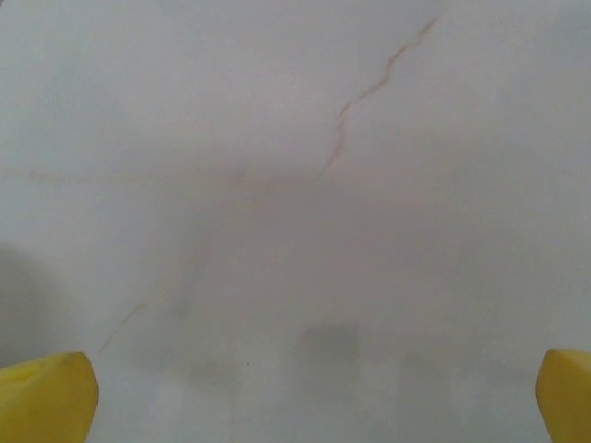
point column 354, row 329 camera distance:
16.3 cm
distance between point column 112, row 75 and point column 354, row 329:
15.5 cm
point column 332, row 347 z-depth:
16.2 cm
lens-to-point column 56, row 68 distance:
20.4 cm
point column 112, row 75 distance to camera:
20.2 cm
